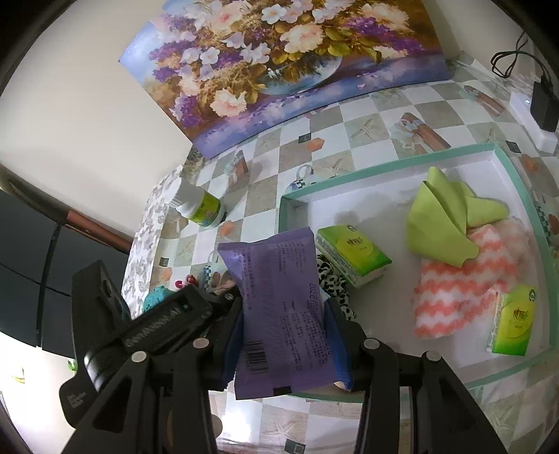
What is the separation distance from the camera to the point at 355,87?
0.966ft

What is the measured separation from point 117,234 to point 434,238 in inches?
68.65

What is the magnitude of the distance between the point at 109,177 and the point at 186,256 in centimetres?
72.8

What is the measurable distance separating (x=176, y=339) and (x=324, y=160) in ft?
0.943

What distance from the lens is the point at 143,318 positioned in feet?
0.264

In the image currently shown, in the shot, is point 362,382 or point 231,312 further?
point 231,312

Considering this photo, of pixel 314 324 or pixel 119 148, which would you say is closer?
pixel 314 324

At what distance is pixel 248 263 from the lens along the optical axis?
0.365 feet

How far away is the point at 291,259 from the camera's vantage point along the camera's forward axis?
0.113 metres

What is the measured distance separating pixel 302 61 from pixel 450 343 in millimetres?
451

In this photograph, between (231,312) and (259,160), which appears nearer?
(231,312)

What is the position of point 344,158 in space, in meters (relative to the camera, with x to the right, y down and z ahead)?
(0.085, -0.123, 0.272)

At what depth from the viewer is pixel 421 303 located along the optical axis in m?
0.140

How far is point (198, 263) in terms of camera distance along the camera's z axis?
364 millimetres

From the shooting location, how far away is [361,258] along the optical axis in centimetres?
17.6

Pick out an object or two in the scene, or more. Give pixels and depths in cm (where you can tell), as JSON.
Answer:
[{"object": "green tissue pack", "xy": [353, 255], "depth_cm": 17.8}, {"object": "black-and-white spotted plush", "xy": [334, 283], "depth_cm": 18.0}, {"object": "pink zigzag cloth", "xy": [465, 290], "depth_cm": 11.2}, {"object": "purple wipes pack", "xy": [280, 307], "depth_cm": 10.5}, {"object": "lime cloth", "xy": [447, 224], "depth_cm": 14.6}, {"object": "flower painting", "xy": [280, 59]}]

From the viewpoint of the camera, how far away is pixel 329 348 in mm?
98

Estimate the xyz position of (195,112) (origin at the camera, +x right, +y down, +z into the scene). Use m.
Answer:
(-0.196, -0.300, 0.383)
